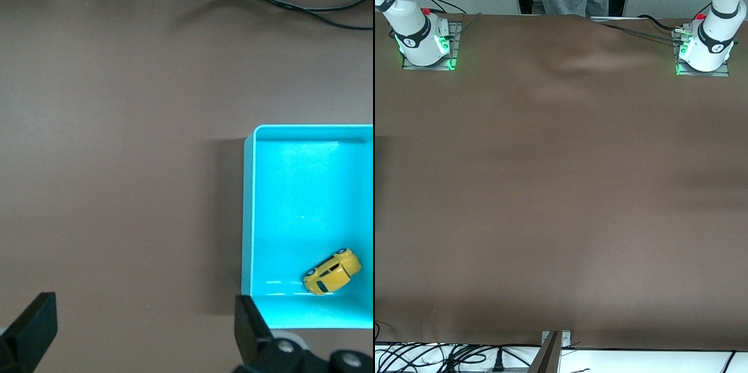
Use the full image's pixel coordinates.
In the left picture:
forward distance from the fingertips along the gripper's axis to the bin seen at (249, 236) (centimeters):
32.8
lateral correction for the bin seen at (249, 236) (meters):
0.147 to the right
